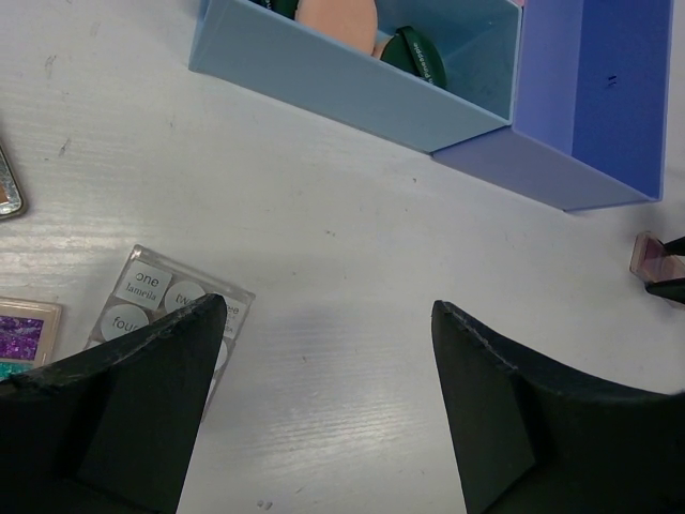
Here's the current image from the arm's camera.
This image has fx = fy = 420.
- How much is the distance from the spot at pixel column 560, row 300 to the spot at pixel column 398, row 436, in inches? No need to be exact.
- That's roughly 8 in.
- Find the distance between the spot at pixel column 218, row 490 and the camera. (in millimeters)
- Roughly 223 mm from the viewpoint.
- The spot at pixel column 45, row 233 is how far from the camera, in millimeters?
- Approximately 189 mm.
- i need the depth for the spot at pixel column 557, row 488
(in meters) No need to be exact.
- Somewhere near 0.07 m.
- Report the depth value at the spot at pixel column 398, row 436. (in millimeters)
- Approximately 281 mm.
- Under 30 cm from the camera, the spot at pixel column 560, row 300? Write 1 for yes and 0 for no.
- 0
